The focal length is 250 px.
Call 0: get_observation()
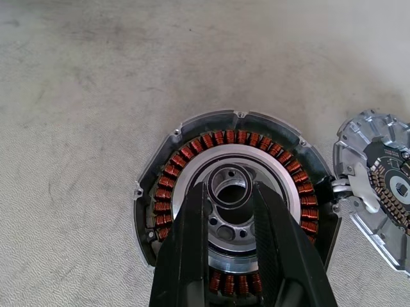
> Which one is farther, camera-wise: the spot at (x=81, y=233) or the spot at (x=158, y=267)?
The spot at (x=81, y=233)
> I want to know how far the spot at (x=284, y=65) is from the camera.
17.7 centimetres
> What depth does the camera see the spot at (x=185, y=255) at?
6.3 centimetres
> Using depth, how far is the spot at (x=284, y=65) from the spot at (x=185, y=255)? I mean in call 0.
15.8 centimetres
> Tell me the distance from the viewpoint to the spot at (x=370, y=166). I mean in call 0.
13.3 centimetres
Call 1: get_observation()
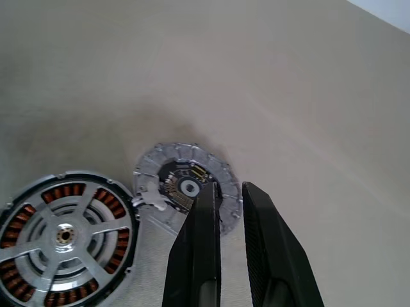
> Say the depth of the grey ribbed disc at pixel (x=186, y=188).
20.7 centimetres
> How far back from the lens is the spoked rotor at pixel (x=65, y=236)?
15.7 centimetres
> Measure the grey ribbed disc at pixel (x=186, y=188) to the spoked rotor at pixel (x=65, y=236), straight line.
9.2 centimetres
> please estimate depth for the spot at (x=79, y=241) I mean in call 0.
13.0 centimetres
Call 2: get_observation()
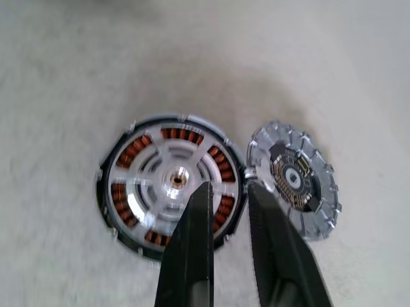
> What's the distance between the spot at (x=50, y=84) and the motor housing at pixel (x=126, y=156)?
10.1 centimetres
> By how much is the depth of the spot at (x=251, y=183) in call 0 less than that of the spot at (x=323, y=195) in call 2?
9.6 centimetres
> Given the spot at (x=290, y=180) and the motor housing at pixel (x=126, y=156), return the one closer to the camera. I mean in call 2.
The motor housing at pixel (x=126, y=156)
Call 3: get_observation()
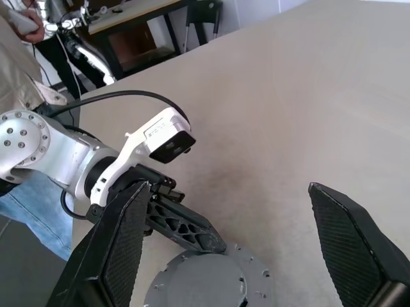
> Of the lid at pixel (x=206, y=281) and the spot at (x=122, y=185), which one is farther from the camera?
The spot at (x=122, y=185)
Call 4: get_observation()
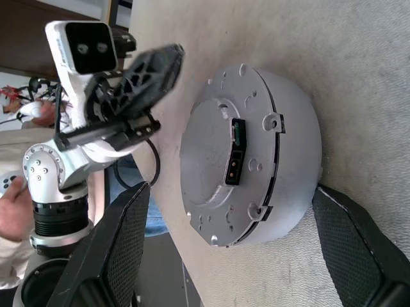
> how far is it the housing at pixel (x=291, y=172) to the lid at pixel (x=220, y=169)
3.1 centimetres
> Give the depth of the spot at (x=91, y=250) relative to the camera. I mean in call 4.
6.4 centimetres
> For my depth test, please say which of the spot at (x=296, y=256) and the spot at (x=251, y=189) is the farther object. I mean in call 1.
The spot at (x=251, y=189)
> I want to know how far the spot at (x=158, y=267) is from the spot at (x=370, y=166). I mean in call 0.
12.4 centimetres
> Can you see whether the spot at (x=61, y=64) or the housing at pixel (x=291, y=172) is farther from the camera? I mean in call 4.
The spot at (x=61, y=64)
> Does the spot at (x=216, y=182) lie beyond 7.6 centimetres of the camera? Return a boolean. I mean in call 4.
True
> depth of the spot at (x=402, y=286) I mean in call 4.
5.8 centimetres
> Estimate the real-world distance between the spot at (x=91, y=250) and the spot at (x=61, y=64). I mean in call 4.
17.1 centimetres
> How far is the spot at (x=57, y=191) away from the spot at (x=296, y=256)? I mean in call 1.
16.2 centimetres
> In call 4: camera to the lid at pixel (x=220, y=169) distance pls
11.3 centimetres
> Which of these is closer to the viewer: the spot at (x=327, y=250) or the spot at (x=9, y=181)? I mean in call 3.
The spot at (x=327, y=250)
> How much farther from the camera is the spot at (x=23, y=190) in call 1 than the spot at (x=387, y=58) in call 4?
6.9 centimetres
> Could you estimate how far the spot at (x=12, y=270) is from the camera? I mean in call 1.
14.3 centimetres
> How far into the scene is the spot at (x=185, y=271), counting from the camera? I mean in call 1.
6.2 centimetres
